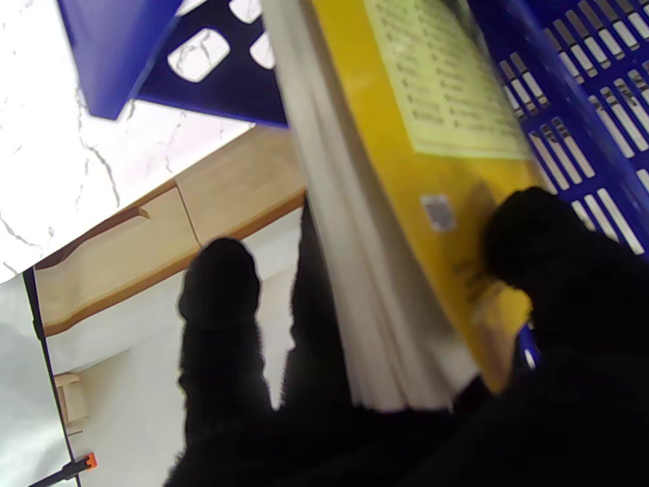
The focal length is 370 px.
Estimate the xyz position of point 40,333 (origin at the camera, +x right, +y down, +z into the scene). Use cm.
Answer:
(-40.4, 12.9, 54.4)

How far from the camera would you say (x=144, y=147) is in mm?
282

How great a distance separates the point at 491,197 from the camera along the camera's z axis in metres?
0.105

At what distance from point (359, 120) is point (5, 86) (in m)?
0.232

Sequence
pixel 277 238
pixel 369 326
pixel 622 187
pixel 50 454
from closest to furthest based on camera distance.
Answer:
pixel 369 326 < pixel 622 187 < pixel 277 238 < pixel 50 454

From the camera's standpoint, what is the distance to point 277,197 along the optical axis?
18.10 inches

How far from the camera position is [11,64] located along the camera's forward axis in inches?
7.87

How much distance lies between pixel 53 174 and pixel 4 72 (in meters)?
0.083

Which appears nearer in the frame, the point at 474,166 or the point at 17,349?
the point at 474,166

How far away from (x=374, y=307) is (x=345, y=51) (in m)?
0.055

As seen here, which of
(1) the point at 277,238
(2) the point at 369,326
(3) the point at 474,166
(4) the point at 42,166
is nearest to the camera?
(2) the point at 369,326

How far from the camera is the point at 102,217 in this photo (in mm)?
333

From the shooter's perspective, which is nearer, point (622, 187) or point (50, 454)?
point (622, 187)

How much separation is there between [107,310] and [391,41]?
21.61 inches

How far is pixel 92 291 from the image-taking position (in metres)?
0.529

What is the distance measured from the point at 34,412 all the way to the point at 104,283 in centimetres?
63.5

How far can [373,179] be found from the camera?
76 mm

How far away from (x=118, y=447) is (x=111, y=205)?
419 mm

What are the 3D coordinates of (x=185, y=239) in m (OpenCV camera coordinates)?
(-0.181, -0.005, 0.494)

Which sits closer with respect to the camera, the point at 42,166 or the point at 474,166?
the point at 474,166

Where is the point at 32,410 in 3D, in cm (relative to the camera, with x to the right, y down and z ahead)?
(-69.0, 39.5, 89.9)

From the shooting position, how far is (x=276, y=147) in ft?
1.493

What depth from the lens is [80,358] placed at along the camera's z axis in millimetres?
531
